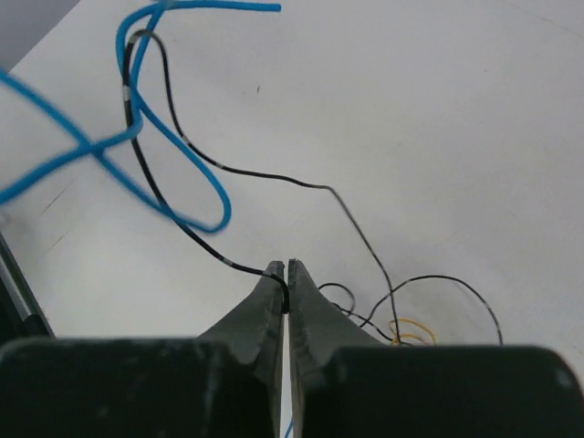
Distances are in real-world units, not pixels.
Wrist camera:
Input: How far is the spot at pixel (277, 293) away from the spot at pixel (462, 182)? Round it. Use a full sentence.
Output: The distance separating the spot at pixel (277, 293) and the spot at pixel (462, 182) is roughly 8 inches.
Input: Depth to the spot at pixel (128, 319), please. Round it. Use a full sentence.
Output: The camera sees the spot at pixel (128, 319) at a depth of 12 inches.
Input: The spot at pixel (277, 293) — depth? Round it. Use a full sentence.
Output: In this image, the depth of the spot at pixel (277, 293) is roughly 4 inches.
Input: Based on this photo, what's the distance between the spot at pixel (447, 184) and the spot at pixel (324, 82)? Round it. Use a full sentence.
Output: Taking depth into account, the spot at pixel (447, 184) and the spot at pixel (324, 82) are 5 inches apart.
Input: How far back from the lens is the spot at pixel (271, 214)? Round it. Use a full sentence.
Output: The distance between the lens and the spot at pixel (271, 214) is 12 inches.
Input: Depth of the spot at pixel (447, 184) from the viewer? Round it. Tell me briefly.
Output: The depth of the spot at pixel (447, 184) is 11 inches.
